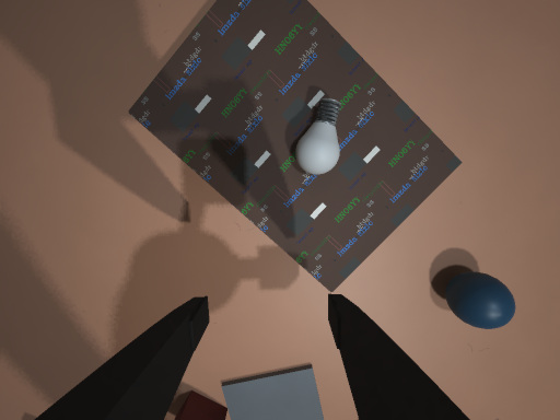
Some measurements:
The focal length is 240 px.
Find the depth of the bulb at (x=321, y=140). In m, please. The depth is 0.136 metres.
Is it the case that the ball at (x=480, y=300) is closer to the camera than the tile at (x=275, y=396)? yes
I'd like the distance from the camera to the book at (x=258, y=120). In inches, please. It's about 6.3 inches away.
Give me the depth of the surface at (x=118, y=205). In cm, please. The depth is 18.5 centimetres.
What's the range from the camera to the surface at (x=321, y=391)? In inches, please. Its depth is about 8.3 inches.
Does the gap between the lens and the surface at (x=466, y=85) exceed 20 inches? no
